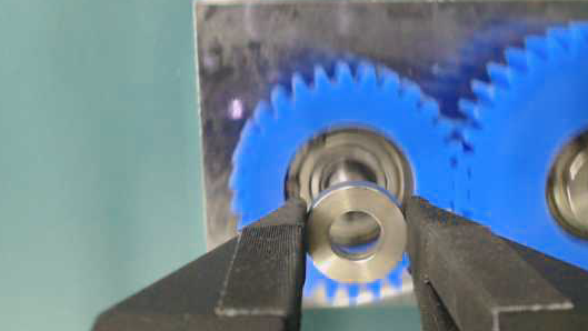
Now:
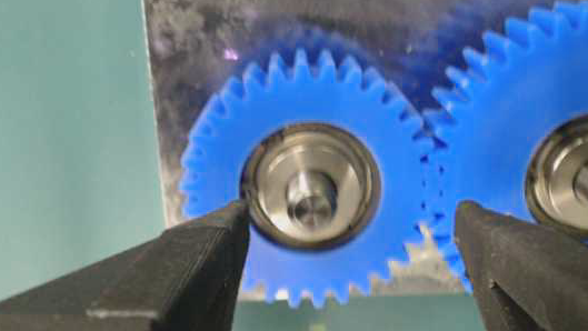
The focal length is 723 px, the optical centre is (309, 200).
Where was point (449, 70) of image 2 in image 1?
[474, 83]
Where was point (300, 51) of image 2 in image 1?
[341, 62]
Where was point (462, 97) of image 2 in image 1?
[488, 104]
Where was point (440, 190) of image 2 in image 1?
[468, 192]
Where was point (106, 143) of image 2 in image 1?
[149, 156]
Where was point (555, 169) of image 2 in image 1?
[573, 174]
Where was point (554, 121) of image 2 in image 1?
[571, 128]
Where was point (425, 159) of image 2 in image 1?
[454, 161]
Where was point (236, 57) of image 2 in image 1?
[277, 73]
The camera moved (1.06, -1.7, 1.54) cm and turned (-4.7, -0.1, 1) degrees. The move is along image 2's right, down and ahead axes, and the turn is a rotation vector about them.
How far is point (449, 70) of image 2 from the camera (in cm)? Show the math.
Same point in image 1: (474, 83)
Lens distortion: small
With the camera's turn undone = (474, 83) rotated by (4.7, 0.1, -1) degrees = (476, 18)
Disparity in y = 18 - 70 = -52 px
Pixels from centre = 18 - 200 = -182 px
Depth = (focal length * move down - pixels from centre * move ahead) / disparity = (723 * (-1.7) - (-182) * 1.54) / (-52) = (-1229.1 - (-280.28)) / (-52) = -948.82 / (-52) = 18.2 cm
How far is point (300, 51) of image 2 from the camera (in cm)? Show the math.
Same point in image 1: (341, 62)
Lens distortion: small
With the camera's turn undone = (341, 62) rotated by (4.7, 0.1, -1) degrees = (340, -1)
Disparity in y = -1 - 51 = -52 px
Pixels from centre = -1 - 200 = -201 px
Depth = (focal length * move down - pixels from centre * move ahead) / disparity = (723 * (-1.7) - (-201) * 1.54) / (-52) = (-1229.1 - (-309.54)) / (-52) = -919.56 / (-52) = 17.7 cm
